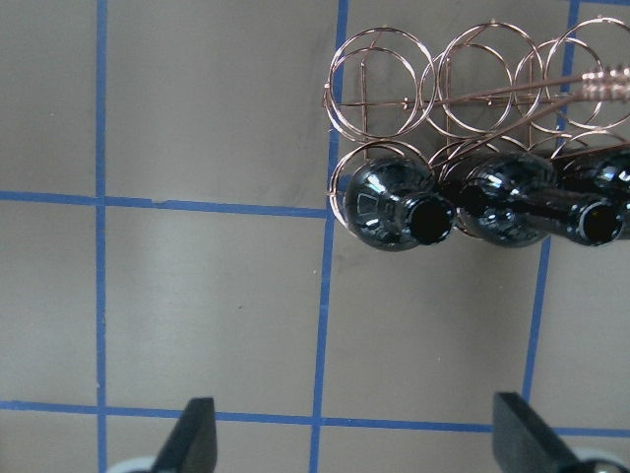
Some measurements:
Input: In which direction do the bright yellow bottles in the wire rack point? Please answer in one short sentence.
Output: The bottles in the rack are not bright yellow but dark, nearly black, and their mouths point towards the lower right.
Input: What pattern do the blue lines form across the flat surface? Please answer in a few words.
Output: A rectangular grid
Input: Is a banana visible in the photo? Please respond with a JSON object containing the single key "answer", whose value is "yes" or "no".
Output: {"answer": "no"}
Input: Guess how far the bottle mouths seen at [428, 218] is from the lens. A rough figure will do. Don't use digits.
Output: Two hundred forty-three millimetres
